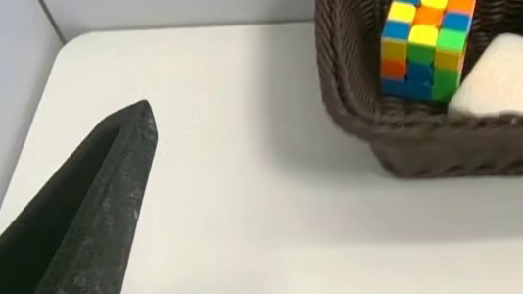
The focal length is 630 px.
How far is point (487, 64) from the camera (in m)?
0.445
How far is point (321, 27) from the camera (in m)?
0.381
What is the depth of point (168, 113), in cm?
48.6
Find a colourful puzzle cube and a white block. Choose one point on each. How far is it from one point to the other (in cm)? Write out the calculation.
Colourful puzzle cube: at (426, 29), depth ≈ 42.3 cm
White block: at (518, 78), depth ≈ 43.4 cm
Gap in the image plane ≈ 7.2 cm
Depth gap = 43.4 − 42.3 = 1.1 cm
Distance = √(gap in the image plane² + depth gap²) = √(7.2² + 1.1²) = 7.3 cm
